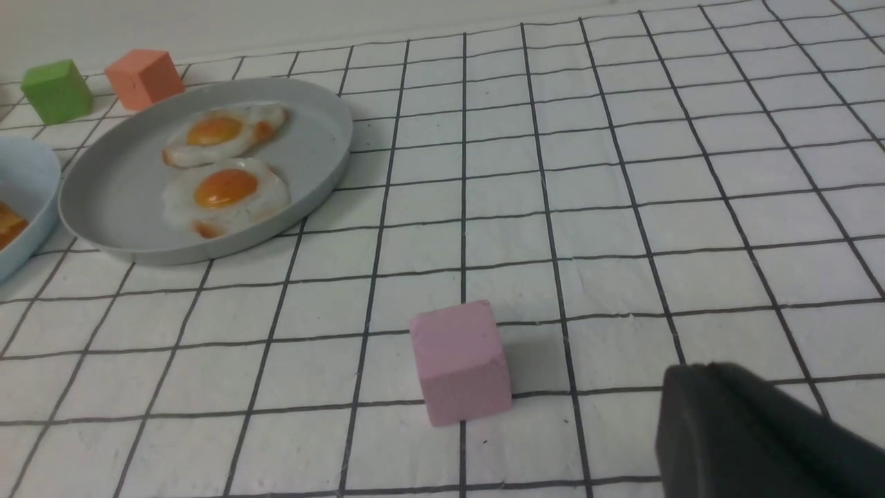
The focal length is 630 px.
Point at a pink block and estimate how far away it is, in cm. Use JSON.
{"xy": [456, 337], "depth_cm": 25.0}
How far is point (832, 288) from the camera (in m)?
0.289
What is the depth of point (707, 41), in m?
0.467
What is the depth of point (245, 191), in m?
0.386
